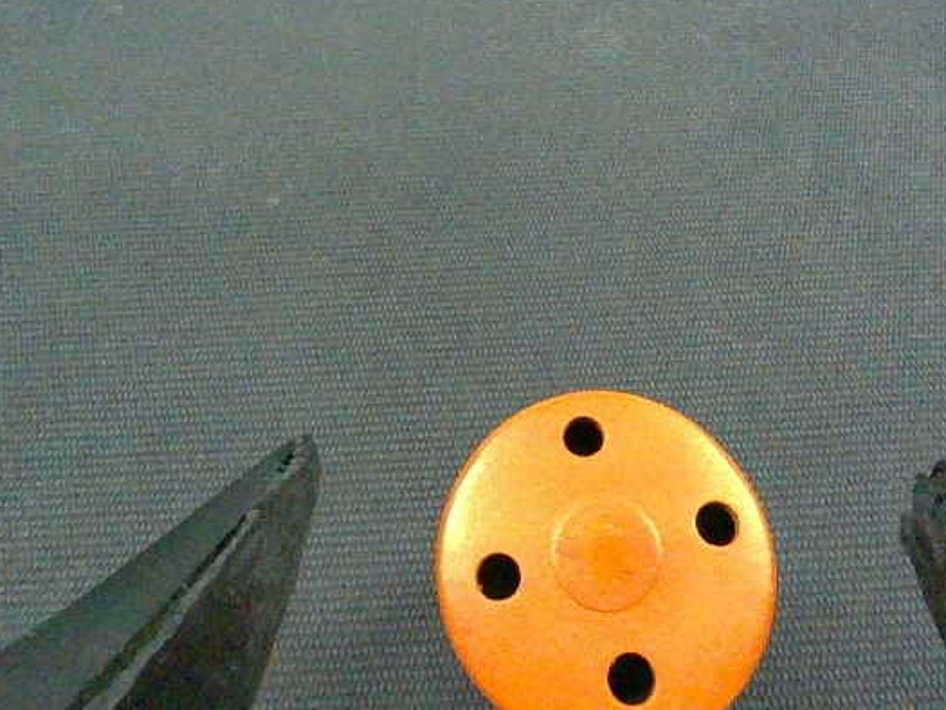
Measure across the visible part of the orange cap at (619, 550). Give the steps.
Actual span ≈ 4.2 cm
Endpoints: (438, 550), (772, 550)
Apparent span = 772 - 438 = 334 px
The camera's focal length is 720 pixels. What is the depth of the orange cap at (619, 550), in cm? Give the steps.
Distance from the camera = focal length * actual span / apparent span = 720 * 4.2 / 334 = 9.1 cm
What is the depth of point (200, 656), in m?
0.07
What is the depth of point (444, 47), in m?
0.24
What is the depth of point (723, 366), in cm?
18.1
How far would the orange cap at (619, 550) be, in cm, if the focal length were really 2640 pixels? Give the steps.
Distance from the camera = focal length * actual span / apparent span = 2640 * 4.2 / 334 = 33.2 cm
